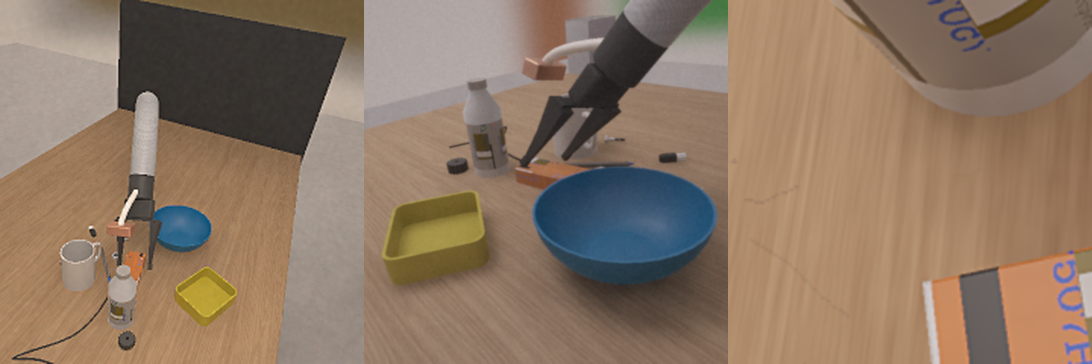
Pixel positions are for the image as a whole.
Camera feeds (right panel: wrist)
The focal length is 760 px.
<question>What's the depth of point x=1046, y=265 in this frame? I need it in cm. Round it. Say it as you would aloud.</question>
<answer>thirteen centimetres</answer>
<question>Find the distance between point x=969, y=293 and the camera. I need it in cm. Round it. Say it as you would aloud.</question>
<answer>fourteen centimetres</answer>
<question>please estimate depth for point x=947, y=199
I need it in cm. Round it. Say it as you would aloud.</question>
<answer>seventeen centimetres</answer>
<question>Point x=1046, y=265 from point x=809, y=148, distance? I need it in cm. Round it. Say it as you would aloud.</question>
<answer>eight centimetres</answer>
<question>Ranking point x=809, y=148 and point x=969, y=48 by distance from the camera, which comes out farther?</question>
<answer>point x=809, y=148</answer>
